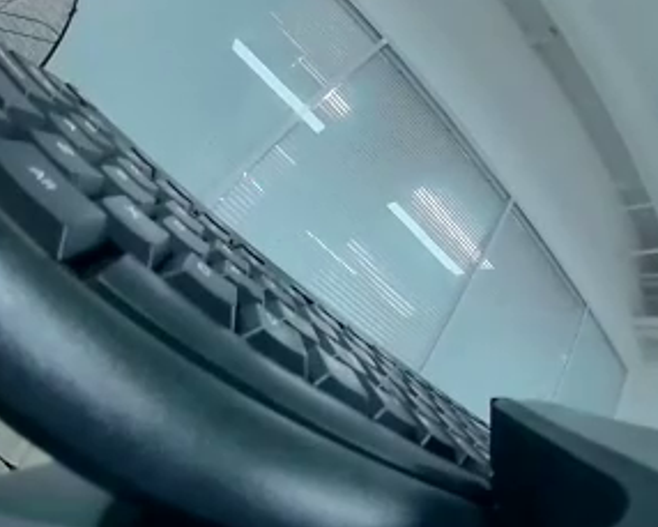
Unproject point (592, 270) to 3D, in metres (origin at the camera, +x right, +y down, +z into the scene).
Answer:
(1.794, 0.077, 1.980)

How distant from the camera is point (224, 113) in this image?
45.11 inches

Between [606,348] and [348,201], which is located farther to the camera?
[606,348]

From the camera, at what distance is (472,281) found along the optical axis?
5.073 ft

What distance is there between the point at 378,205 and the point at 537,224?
104.1 cm

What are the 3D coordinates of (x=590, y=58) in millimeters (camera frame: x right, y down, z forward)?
(1517, -1223, 1501)

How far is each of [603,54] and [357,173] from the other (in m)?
1.72

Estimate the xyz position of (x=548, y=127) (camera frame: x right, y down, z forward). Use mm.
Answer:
(1381, -865, 1836)

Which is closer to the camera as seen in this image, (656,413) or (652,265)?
(656,413)

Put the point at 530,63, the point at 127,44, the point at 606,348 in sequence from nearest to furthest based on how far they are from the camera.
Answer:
the point at 127,44 < the point at 530,63 < the point at 606,348

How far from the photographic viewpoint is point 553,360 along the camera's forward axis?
1.79m

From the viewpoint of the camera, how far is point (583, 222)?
6.423 ft

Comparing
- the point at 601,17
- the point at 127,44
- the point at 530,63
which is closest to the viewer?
the point at 127,44

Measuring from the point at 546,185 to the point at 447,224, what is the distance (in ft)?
2.83

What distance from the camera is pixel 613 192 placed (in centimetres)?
217.5

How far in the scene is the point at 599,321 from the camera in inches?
79.03

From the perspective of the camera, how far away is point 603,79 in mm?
1535

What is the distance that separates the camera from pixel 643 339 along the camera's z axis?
91.77 inches

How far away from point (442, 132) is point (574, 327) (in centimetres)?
152.7

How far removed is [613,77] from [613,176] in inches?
37.50

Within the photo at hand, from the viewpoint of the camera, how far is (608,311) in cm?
205.9

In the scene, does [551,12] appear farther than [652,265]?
No

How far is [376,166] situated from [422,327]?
70.7 centimetres
